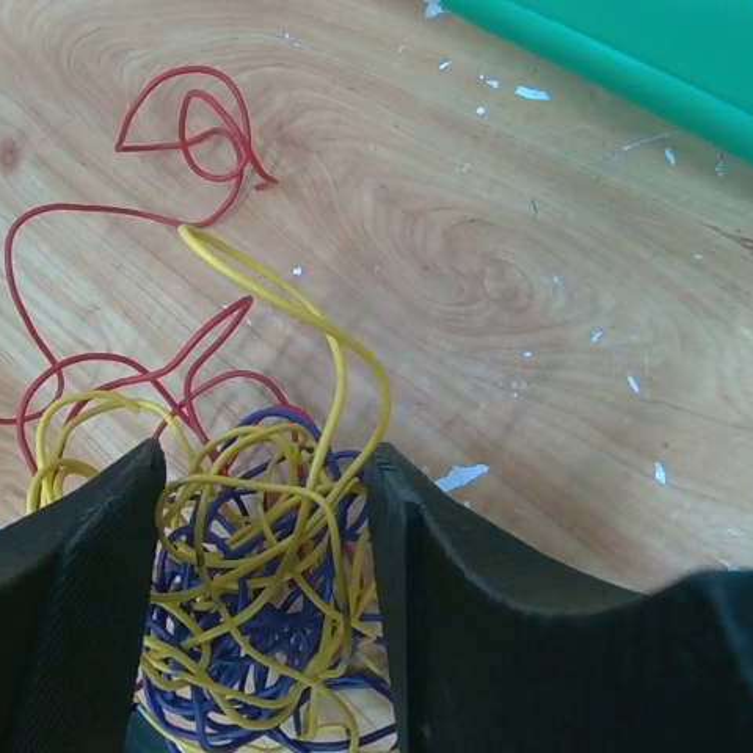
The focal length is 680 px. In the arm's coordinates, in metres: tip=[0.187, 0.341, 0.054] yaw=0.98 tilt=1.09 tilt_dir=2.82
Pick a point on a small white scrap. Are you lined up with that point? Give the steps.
Small white scrap: at (465, 474)
Going straight down, the gripper lands at: (304, 462)
Gap right in the picture ~ 0.033 m
Gap up in the picture ~ -0.002 m
Picture right, in the arm's axes = (cos(yaw), sin(yaw)) = (cos(0.98), sin(0.98)) = (0.557, 0.830)
Picture up, in the arm's axes = (-sin(yaw), cos(yaw)) = (-0.830, 0.557)
Move = gap right * picture right + gap up * picture up = 0.033 * (0.557, 0.830) + (-0.002) * (-0.830, 0.557) = (0.020, 0.026) m
New position = tip + move = (0.187, 0.341) + (0.020, 0.026) = (0.207, 0.367) m
Distance to move = sqrt(0.020**2 + 0.026**2) = 0.033 m
Lined up (within 0.02 m)? 0.033 >= 0.02, so no
